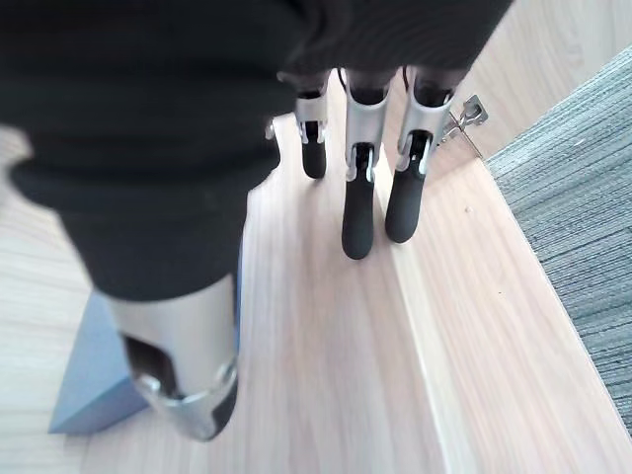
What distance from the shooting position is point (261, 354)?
17.3 cm

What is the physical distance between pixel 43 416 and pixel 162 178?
0.356 metres

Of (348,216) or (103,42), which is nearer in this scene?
(103,42)

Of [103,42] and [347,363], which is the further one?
[347,363]

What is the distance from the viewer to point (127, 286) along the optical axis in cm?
6.3

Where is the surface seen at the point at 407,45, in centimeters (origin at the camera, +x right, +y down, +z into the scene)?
(2.4, -4.6, 6.9)

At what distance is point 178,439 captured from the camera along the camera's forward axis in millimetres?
196

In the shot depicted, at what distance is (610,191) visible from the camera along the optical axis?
1.704ft

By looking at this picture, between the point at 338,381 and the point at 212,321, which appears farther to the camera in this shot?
the point at 338,381

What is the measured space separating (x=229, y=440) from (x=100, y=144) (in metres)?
0.166

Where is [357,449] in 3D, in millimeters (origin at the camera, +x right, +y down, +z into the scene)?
(23, 80, 127)

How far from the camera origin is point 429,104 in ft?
0.400

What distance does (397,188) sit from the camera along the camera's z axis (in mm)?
145

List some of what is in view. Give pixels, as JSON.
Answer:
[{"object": "cabinet", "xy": [326, 375]}, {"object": "folder", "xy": [100, 380]}]

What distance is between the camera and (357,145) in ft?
0.469

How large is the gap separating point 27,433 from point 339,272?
319 millimetres

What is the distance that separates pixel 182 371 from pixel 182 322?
0.015 meters

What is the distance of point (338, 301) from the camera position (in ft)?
0.524
